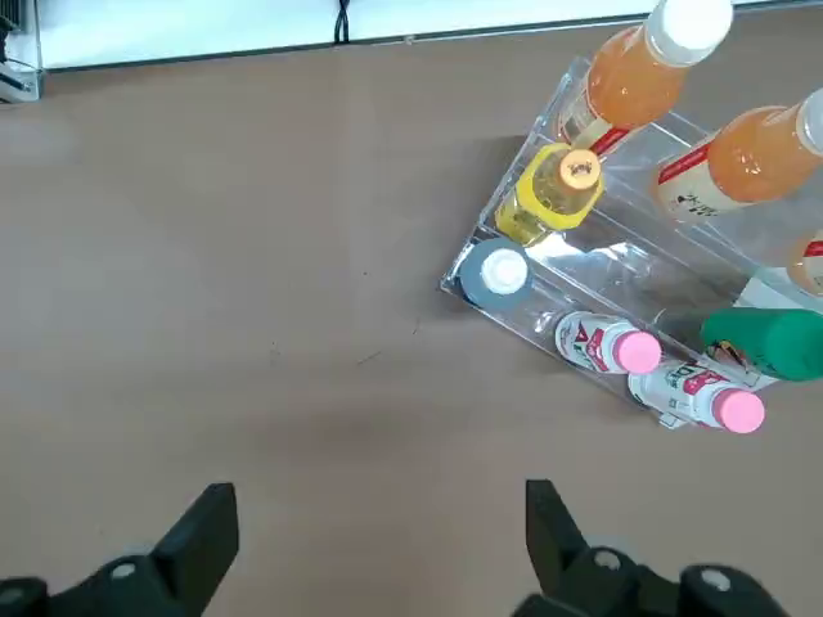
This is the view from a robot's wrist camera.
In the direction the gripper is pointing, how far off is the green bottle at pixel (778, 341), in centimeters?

About 27.9 cm.

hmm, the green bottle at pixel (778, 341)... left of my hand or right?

Right.

